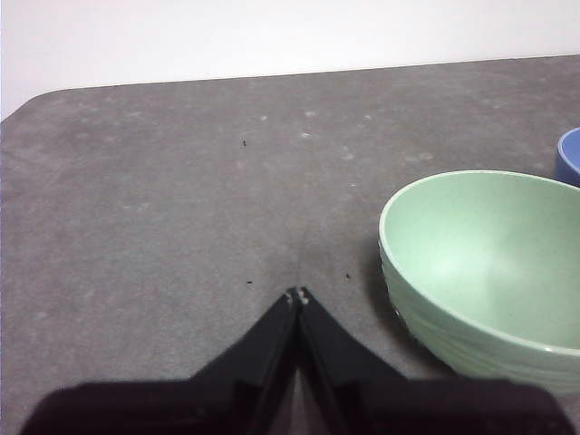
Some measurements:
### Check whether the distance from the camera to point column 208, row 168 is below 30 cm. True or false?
False.

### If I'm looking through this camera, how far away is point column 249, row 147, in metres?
Depth: 0.510 m.

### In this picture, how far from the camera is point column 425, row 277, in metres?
Close to 0.282 m.

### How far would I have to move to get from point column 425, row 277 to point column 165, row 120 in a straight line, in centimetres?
Close to 45.4 cm.

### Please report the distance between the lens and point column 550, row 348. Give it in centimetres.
16.5 cm, roughly.

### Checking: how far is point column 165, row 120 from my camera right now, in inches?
Its depth is about 23.3 in.

